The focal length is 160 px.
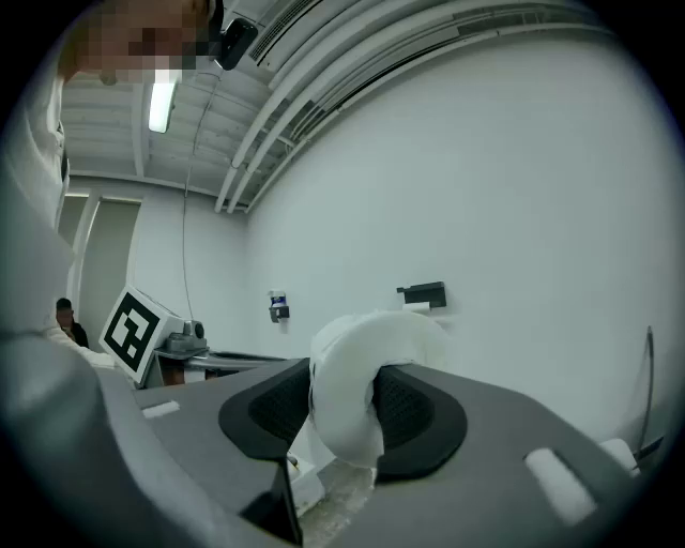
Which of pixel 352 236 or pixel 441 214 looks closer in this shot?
pixel 441 214

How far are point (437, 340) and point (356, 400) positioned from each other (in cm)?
6.5

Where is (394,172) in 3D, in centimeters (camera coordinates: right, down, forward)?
(27.7, -55.5, 74.8)

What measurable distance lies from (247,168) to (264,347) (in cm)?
201.7

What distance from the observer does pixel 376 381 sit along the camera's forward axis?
0.289ft

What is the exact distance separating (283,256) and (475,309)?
4.749 ft

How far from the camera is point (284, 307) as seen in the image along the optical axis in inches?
52.25

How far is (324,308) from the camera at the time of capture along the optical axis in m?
1.049

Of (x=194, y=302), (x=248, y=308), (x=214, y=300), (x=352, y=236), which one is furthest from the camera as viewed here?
(x=248, y=308)

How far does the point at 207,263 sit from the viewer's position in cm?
170.8

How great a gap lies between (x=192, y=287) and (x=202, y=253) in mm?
466

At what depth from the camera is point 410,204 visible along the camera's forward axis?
696mm

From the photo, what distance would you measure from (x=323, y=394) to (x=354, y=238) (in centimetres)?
88.5

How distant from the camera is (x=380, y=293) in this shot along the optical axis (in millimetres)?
790

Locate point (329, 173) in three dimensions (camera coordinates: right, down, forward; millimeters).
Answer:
(-98, -780, 1093)

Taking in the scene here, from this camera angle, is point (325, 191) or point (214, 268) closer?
point (325, 191)

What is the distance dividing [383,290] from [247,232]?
7.583ft

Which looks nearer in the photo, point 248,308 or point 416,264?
point 416,264

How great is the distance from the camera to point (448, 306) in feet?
1.890

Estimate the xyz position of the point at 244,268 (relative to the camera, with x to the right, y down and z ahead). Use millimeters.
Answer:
(-1378, -132, 2082)

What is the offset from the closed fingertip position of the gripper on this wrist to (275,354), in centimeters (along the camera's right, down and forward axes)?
(-67.7, 74.4, 139.8)

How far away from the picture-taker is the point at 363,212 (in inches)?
34.50

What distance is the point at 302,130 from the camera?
117.9 centimetres

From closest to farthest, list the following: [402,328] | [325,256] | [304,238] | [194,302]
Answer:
[402,328] < [325,256] < [304,238] < [194,302]

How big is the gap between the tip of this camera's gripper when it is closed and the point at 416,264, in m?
0.670

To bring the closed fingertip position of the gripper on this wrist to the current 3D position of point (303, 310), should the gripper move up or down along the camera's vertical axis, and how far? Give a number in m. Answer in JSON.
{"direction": "down", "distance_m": 0.204}

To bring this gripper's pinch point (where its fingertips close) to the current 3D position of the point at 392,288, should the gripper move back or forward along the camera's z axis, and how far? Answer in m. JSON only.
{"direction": "forward", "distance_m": 0.643}
